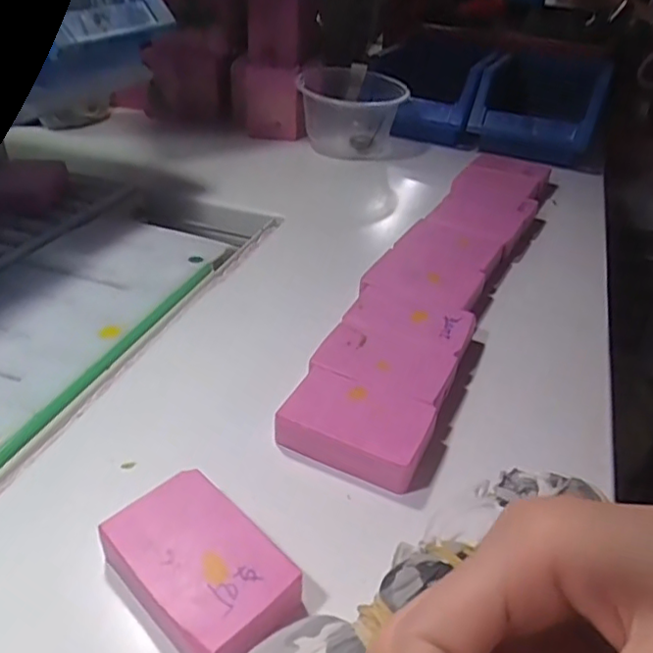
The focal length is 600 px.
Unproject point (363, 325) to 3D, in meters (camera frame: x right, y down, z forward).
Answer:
(0.021, -0.001, 0.349)

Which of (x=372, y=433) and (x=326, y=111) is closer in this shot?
(x=372, y=433)

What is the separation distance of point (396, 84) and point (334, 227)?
6.61 inches

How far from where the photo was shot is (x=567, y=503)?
0.147m

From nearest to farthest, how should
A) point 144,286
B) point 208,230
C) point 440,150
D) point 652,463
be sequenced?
point 144,286 < point 208,230 < point 440,150 < point 652,463

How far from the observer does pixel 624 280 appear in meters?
0.751

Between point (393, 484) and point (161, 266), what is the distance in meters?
0.224

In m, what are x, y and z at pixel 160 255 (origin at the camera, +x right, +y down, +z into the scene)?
(-0.115, -0.049, 0.417)

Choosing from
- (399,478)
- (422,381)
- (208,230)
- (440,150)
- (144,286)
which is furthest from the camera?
(440,150)

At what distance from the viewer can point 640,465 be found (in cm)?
81.2

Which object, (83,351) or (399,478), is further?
(83,351)

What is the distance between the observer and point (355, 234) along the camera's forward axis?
62.4 cm

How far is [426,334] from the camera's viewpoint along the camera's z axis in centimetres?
34.7

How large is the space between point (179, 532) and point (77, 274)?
0.744ft

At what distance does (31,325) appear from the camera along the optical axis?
1.142ft

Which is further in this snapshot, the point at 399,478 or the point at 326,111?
the point at 326,111

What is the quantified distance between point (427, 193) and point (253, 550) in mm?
441

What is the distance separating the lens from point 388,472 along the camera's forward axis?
270 mm

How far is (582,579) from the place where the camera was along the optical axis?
0.434ft

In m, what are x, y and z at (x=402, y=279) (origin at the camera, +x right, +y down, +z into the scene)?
(0.050, -0.031, 0.396)

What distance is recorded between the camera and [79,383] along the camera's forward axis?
31.5cm

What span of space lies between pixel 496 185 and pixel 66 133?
0.454m

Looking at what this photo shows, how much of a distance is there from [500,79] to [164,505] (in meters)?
0.627
